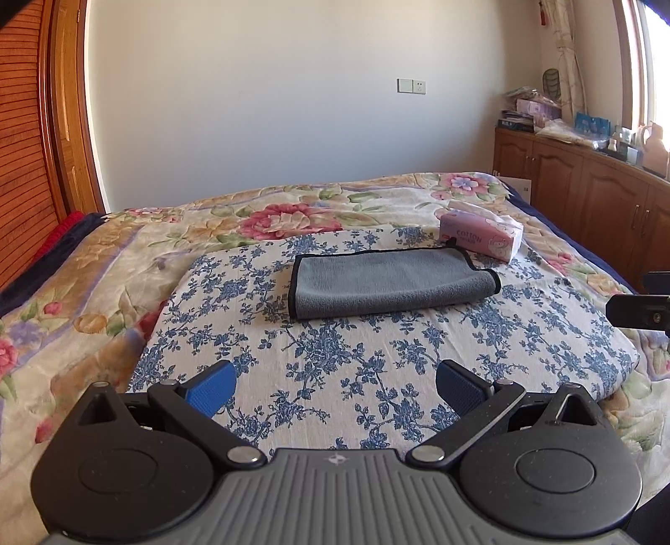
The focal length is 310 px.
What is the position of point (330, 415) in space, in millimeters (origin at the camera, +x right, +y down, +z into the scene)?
(-7, 115, 273)

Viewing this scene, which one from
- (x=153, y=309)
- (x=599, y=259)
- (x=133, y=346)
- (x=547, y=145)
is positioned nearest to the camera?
(x=133, y=346)

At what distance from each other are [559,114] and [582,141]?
45.3 cm

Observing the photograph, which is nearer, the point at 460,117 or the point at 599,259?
the point at 599,259

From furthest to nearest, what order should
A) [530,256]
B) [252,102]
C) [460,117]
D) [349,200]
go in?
[460,117] > [252,102] > [349,200] > [530,256]

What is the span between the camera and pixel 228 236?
2.374 ft

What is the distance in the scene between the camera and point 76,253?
0.578m

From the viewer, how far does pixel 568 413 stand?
7.7 centimetres

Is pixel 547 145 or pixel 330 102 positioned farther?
pixel 330 102

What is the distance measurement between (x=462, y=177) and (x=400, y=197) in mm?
325

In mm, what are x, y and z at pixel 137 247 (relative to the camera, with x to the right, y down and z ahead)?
(-507, -108, 664)

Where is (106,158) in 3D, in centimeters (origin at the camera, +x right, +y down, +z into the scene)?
(-143.8, -82.0, 141.0)

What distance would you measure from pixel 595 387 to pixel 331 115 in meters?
1.712

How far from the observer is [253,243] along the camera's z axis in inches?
25.31

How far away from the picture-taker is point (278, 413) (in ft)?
0.907

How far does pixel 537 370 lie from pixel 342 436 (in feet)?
0.759

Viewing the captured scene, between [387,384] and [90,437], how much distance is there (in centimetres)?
28.1

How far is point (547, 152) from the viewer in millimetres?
1238

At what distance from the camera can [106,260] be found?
1.906 feet

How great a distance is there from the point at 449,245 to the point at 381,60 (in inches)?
57.22

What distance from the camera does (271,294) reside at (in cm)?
46.3

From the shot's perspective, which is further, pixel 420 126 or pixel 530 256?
pixel 420 126

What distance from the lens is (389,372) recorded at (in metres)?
0.318
